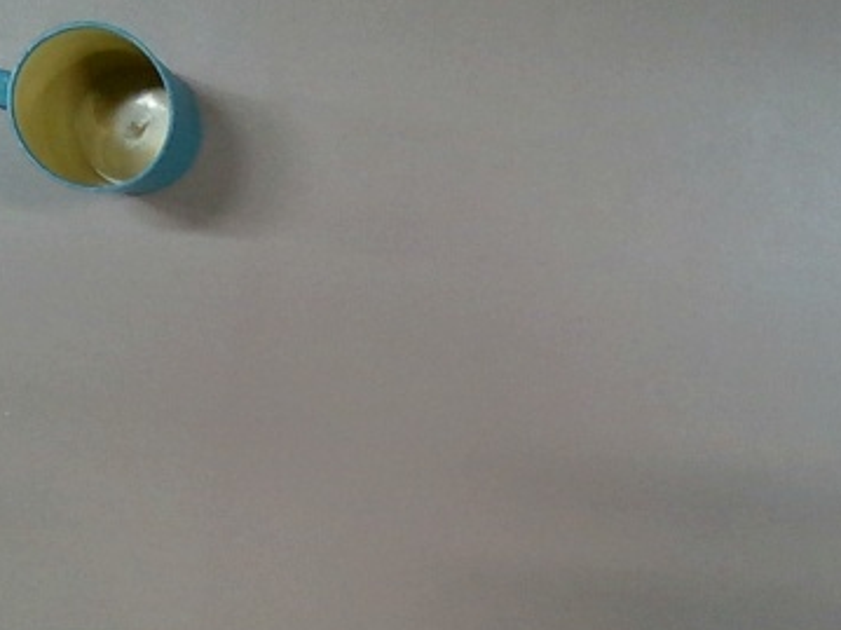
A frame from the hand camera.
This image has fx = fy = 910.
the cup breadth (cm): 10
